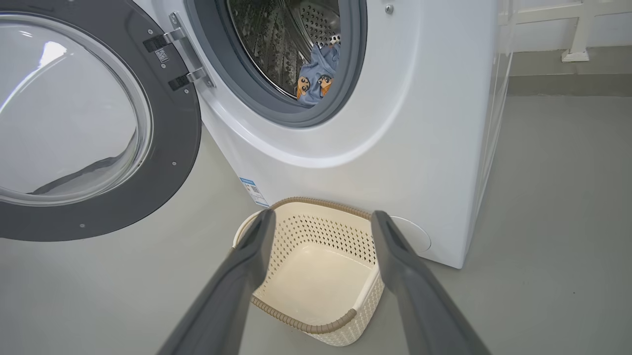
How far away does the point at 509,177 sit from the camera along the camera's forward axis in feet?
1.761

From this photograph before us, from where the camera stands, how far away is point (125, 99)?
1.305 feet

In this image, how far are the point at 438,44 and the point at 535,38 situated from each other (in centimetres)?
84.2

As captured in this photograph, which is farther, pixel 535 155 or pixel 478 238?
pixel 535 155

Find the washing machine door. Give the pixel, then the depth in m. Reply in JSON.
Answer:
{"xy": [173, 128], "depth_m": 0.461}

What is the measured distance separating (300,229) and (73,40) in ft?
1.669

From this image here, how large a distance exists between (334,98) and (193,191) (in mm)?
793

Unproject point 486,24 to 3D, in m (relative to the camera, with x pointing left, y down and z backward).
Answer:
(-0.139, -0.123, -0.190)

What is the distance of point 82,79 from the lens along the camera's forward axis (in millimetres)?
356

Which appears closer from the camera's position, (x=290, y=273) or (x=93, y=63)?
(x=93, y=63)

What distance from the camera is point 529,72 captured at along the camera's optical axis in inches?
27.59

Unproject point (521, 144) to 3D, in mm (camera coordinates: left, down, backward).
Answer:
(-530, -78, -602)

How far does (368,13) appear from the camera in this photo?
250 millimetres

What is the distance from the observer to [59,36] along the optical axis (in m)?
0.325

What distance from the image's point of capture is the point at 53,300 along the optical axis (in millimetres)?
682

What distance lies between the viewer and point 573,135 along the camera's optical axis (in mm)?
570

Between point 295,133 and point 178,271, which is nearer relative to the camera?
point 295,133

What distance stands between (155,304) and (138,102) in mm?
469

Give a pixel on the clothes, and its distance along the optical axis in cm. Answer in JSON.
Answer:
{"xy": [318, 74], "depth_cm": 42.1}
